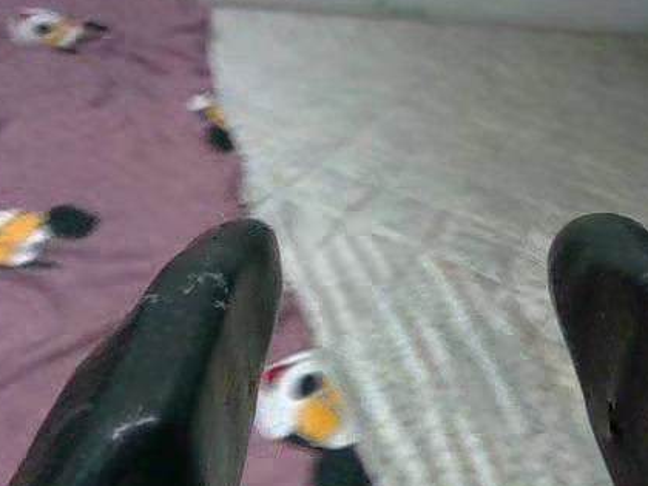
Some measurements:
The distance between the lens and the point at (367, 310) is 0.616 m.
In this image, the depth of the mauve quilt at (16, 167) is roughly 0.695 m.
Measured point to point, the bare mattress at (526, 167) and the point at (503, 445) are 0.493 m apart.
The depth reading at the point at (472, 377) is 0.564 m.
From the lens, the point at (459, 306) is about 0.637 m away.
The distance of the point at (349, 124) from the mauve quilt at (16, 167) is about 0.443 m.
